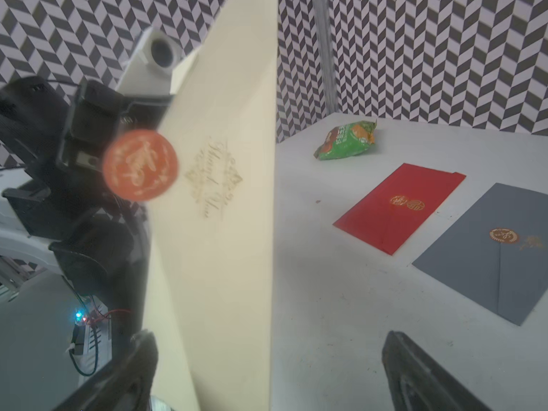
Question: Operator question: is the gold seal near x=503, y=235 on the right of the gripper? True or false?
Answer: true

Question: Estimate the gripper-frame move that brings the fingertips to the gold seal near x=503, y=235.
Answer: right: 0.317 m, then down: 0.082 m, then forward: 0.200 m

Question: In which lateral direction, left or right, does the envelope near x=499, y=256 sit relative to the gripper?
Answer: right

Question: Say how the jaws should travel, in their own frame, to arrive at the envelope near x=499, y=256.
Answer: right: 0.293 m, then down: 0.093 m, then forward: 0.174 m

